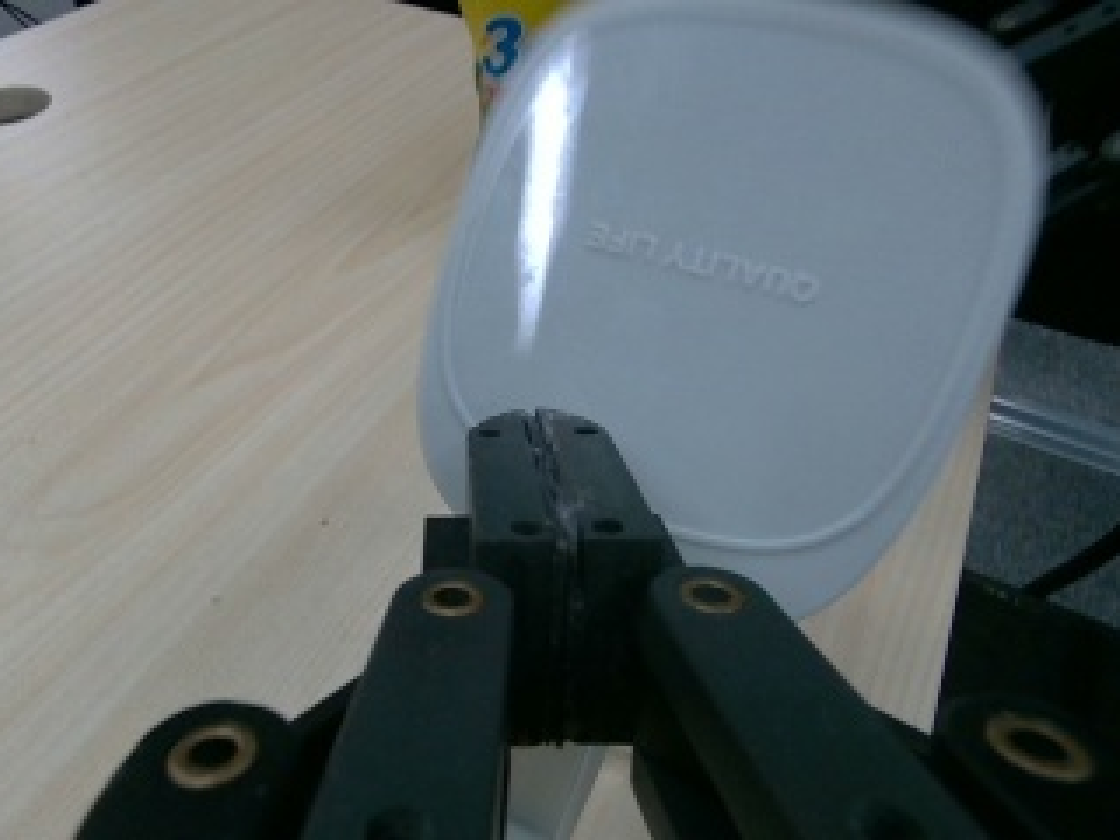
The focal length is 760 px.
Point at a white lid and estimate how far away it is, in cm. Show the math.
Pixel: (747, 222)
Endpoints: (465, 191), (993, 354)
Size in pixels = sqrt((993 - 465)**2 + (354 - 191)**2) = 553 px
Real size ~ 9.4 cm
Depth = focal length * real size / size in pixels = 760 * 9.4 / 553 = 12.9 cm
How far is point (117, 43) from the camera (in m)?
0.494
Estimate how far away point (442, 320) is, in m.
0.151
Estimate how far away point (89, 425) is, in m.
0.270
